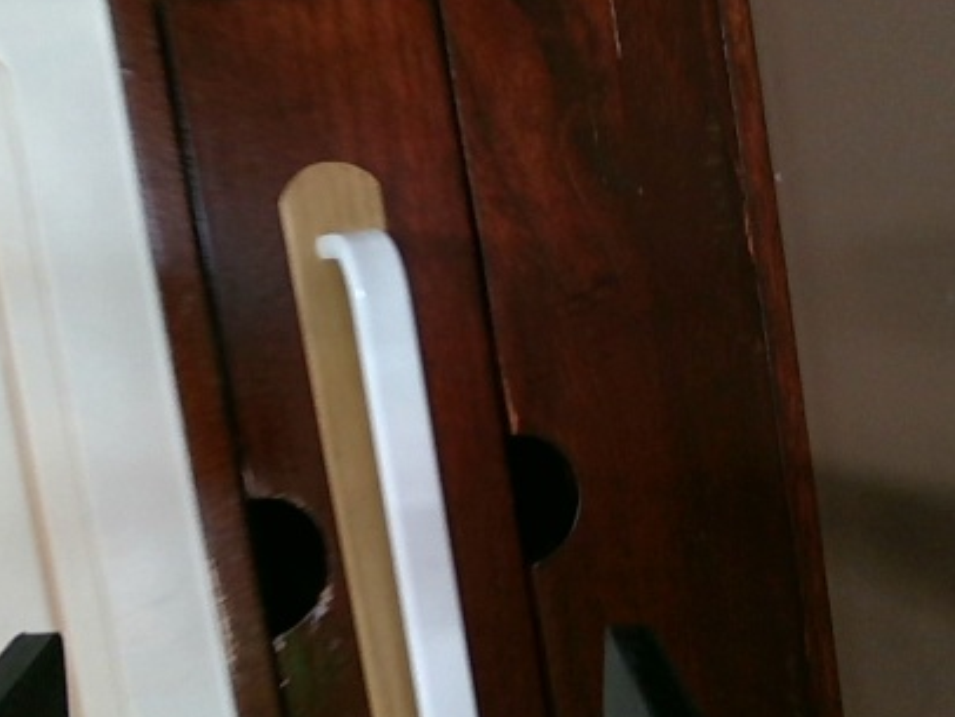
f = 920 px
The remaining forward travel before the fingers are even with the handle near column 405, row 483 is 7 cm.
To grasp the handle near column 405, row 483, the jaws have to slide right.
